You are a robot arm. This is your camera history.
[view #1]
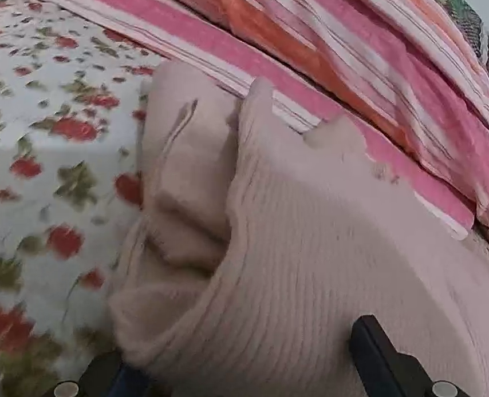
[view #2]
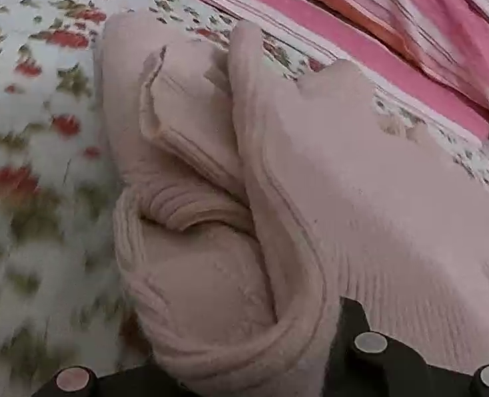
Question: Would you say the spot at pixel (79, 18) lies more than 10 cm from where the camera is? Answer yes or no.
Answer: Yes.

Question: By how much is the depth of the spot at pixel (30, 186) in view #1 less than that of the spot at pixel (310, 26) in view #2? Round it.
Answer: 26 cm.

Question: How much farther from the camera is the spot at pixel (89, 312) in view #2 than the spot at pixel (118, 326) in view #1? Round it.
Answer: 3 cm.

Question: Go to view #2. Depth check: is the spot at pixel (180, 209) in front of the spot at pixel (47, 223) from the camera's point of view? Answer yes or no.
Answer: Yes.

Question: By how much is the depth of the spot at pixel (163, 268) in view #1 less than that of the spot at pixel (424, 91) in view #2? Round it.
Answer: 32 cm.

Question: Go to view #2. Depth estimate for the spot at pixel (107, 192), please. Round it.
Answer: Approx. 15 cm.

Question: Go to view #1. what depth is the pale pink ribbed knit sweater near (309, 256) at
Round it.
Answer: Approx. 12 cm.

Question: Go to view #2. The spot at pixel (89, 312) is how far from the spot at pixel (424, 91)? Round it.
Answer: Approx. 45 cm.

